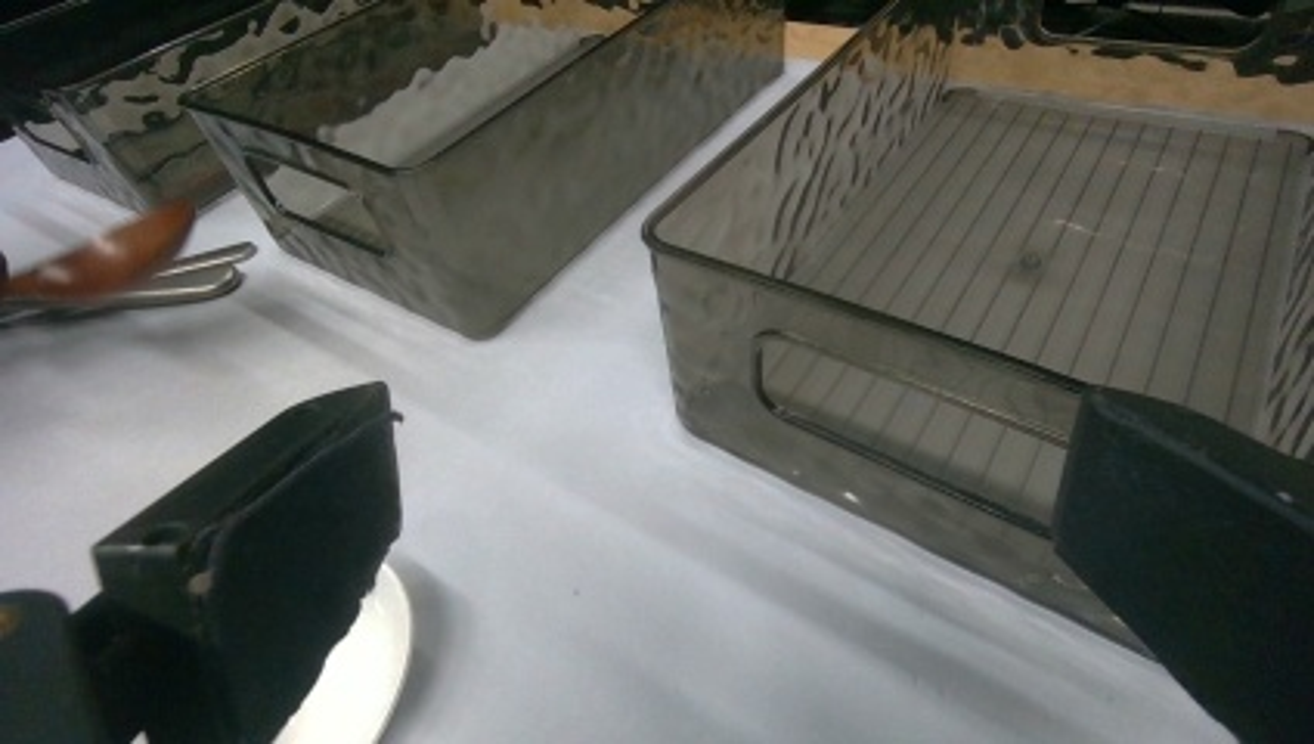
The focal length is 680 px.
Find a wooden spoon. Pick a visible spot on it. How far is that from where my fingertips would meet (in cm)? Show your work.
Where the fingertips would meet: at (709, 410), depth ≈ 11.2 cm
Wooden spoon: at (122, 255), depth ≈ 23.1 cm
Forward = object depth - fingertip depth = 23.1 - 11.2 = 11.9 cm
Right of the fingertips ≈ -19.3 cm
Down from the fingertips ≈ -4.6 cm
Total distance = sqrt(forward^2 + right^2 + down^2) = sqrt(11.9^2 + (-19.3)^2 + (-4.6)^2) = 23.1 cm
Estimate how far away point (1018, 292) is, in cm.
24.2
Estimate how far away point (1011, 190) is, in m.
0.282
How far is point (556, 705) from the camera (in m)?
0.169
